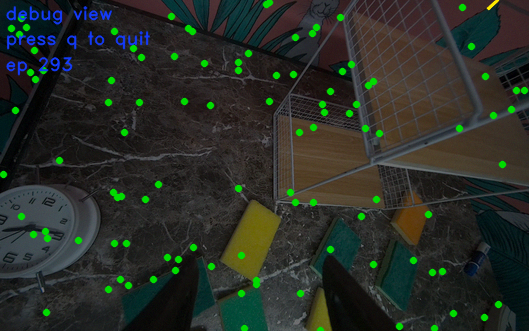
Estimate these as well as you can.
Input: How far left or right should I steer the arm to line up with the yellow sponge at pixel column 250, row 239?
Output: 1.2 centimetres to the left
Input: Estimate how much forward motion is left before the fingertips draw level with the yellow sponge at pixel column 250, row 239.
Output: approximately 18.0 centimetres
